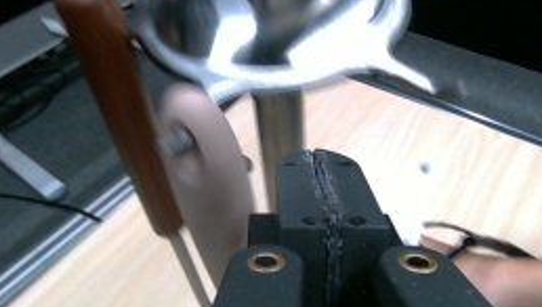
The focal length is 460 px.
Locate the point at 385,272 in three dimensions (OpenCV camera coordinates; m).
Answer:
(0.017, 0.018, 0.069)

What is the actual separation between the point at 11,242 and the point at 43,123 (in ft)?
1.813

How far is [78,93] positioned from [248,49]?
6.435ft

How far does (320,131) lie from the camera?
0.664m

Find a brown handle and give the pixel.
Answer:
(116,97)

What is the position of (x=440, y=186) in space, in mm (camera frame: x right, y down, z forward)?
(215, 42, 578)

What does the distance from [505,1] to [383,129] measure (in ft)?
3.230

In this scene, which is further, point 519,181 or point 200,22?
point 519,181

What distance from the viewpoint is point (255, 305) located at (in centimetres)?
6.1

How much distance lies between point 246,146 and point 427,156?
25.0 cm

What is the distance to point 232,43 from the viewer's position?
0.430 feet

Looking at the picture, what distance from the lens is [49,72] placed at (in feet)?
6.688

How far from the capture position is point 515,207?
0.547 meters

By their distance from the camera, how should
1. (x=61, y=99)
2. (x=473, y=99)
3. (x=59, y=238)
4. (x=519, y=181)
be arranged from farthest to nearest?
(x=61, y=99) > (x=473, y=99) > (x=59, y=238) > (x=519, y=181)

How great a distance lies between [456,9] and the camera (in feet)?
4.860

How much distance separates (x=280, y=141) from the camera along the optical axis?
18.5cm

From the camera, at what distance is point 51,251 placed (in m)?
1.389

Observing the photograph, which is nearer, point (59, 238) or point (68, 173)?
point (59, 238)
